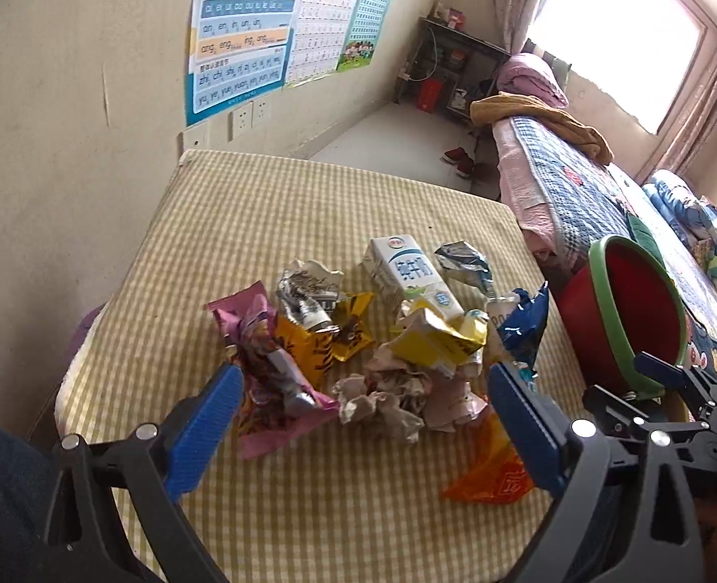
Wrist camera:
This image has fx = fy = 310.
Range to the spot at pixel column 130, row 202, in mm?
495

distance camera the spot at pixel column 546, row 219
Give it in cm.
48.1

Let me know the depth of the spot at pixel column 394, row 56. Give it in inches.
61.6

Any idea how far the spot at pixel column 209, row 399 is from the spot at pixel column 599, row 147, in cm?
173.5

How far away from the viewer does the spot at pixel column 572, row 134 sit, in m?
1.081

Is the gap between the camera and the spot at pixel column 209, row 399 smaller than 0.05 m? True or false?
False

